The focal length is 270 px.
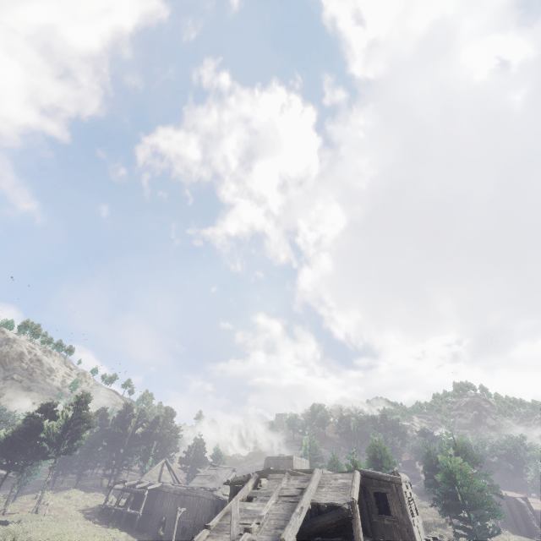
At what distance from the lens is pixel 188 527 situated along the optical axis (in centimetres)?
3447

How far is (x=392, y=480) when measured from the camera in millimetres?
15422

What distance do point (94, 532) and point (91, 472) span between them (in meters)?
76.4

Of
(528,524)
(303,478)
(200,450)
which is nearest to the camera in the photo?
(303,478)

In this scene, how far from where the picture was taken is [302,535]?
1405 centimetres

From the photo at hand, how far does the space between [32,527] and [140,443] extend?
3846 centimetres

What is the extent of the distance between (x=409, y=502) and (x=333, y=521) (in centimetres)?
534

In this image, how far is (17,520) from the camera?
25406mm

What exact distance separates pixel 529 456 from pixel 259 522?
84.0 meters

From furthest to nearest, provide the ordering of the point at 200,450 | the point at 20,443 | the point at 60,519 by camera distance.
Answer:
the point at 200,450
the point at 20,443
the point at 60,519

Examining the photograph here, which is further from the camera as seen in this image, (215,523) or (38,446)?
(38,446)

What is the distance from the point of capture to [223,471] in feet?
132

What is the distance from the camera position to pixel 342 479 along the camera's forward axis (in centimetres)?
1595

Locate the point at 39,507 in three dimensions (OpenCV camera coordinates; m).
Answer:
(-29.14, 29.89, 34.09)

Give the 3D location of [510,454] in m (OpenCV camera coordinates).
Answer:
(60.23, 46.05, 67.75)

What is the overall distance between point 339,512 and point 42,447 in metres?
43.6

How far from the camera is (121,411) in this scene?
66125 millimetres

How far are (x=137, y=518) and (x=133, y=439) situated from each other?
23683mm

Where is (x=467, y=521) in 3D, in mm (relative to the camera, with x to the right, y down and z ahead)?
(18083, 23039, 24781)

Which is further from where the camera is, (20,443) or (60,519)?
(20,443)

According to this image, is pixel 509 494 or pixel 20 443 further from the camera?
pixel 509 494

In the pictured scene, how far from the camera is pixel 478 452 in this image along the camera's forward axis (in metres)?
67.7

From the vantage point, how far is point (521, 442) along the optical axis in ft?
212
